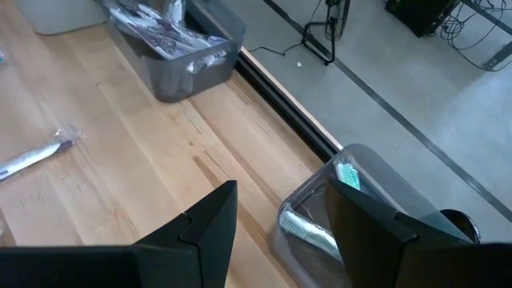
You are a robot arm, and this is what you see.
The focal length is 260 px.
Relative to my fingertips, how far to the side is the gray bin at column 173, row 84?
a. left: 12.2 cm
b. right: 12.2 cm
a
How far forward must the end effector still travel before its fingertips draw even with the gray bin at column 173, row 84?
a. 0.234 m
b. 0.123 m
a
